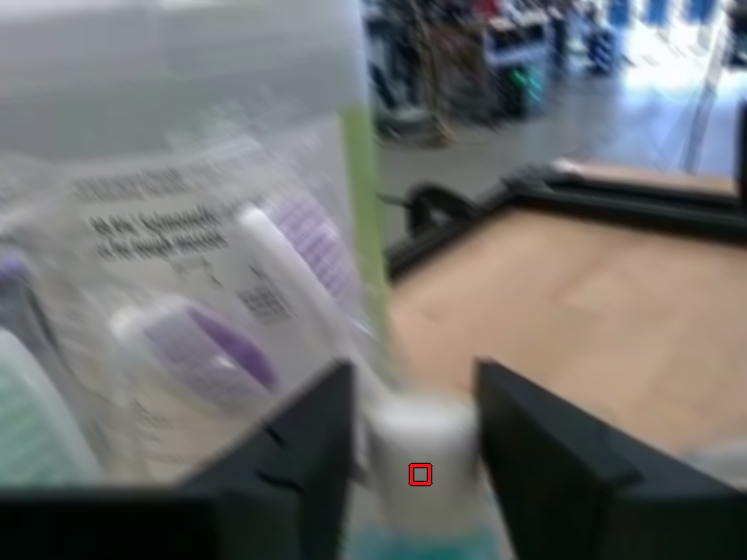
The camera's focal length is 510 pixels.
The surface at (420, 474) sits 2 cm from the gripper's fingertips.
